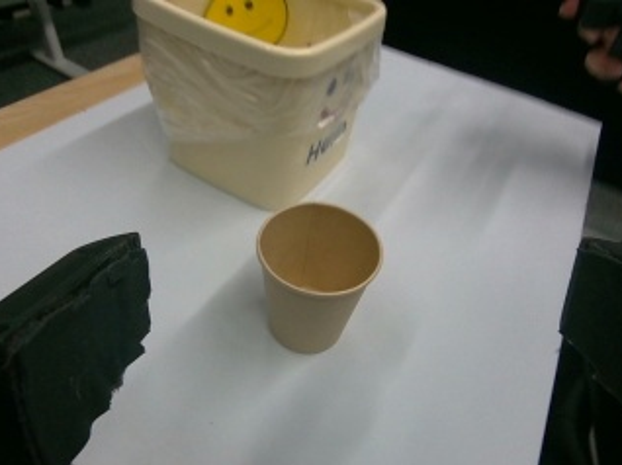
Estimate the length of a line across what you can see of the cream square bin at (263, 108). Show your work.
Actual size ≈ 18.1 cm
Edge pixels: (155, 104), (360, 104)
Apparent size = 360 - 155 = 205 px
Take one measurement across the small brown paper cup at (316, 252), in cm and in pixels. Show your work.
Actual size ≈ 9.4 cm
Edge pixels: (270, 331), (343, 209)
Apparent size = sqrt((343 - 270)^2 + (331 - 209)^2) = 142 px
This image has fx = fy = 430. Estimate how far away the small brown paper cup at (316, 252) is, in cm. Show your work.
Distance = focal length * actual size / apparent size = 430 * 9.4 / 142 = 28.5 cm
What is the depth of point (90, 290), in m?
0.064
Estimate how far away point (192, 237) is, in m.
0.346
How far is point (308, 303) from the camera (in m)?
0.232
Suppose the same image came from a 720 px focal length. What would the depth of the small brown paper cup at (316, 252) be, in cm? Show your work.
Distance = focal length * actual size / apparent size = 720 * 9.4 / 142 = 47.7 cm
